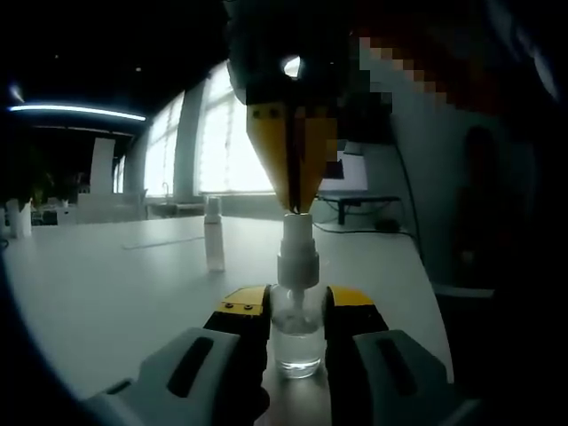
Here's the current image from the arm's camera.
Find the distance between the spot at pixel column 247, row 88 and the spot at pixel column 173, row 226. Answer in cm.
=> 75.9cm
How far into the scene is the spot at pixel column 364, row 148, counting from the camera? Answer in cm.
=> 102.5cm
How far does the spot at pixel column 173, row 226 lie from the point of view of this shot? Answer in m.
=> 0.675m
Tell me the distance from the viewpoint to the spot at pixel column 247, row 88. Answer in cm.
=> 8.5cm
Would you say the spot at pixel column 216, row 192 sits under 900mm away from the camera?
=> No
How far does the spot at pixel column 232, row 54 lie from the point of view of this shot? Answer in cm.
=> 8.0cm
